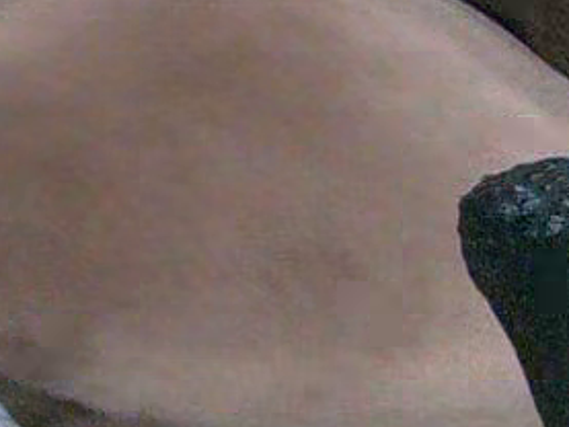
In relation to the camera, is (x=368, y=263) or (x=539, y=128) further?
(x=539, y=128)

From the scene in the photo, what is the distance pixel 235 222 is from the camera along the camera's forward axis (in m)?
0.570

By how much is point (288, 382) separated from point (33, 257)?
184 mm

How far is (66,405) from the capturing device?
537 millimetres

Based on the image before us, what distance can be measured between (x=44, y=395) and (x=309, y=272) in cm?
19.2

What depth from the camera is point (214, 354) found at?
53.2 cm

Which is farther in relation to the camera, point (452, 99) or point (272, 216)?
point (452, 99)

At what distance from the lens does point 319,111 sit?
25.71 inches

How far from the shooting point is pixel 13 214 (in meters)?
0.553

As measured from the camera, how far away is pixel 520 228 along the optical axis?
0.319ft

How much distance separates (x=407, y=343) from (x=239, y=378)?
0.362 feet

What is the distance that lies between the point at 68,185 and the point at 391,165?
0.236m

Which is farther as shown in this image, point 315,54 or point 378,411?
point 315,54

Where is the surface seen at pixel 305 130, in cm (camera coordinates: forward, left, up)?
(63.5, -1.4, 6.3)

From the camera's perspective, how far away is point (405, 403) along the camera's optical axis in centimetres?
55.5

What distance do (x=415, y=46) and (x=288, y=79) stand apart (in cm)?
14.7

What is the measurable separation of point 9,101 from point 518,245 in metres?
0.584

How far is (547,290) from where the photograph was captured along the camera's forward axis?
94 mm

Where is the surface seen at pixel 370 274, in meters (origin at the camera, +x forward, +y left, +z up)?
(0.569, -0.054, -0.040)

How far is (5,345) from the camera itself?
1.722ft

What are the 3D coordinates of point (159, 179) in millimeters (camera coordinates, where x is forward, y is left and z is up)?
(581, 89, 23)
